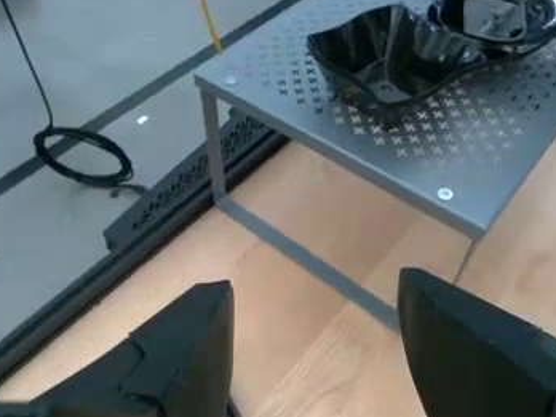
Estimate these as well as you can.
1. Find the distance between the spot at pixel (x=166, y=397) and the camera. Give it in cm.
Roughly 6.1 cm.
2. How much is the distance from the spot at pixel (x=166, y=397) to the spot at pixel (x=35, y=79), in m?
Approximately 2.222 m.
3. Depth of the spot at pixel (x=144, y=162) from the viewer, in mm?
Estimated at 1705 mm.
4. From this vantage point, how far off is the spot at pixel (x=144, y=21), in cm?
Somewhere near 228.7 cm.
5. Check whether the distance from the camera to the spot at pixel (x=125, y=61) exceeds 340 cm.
Nope
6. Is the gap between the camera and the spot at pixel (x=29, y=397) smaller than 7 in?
Nope
